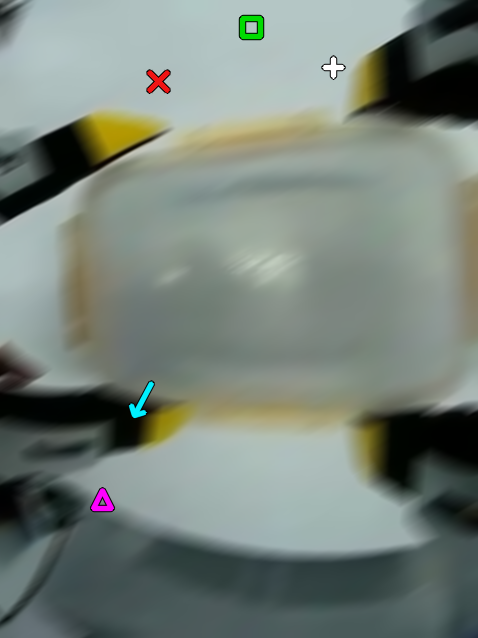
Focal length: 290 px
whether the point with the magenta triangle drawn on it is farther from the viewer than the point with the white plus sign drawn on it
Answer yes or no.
Yes
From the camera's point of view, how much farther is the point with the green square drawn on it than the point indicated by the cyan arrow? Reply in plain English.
That's about 27 millimetres.
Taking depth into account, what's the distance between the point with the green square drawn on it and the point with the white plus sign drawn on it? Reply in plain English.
I get 80 millimetres.
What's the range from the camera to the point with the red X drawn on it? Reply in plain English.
Approximately 165 millimetres.
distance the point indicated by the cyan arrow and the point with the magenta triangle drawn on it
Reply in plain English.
Estimated: 233 millimetres.
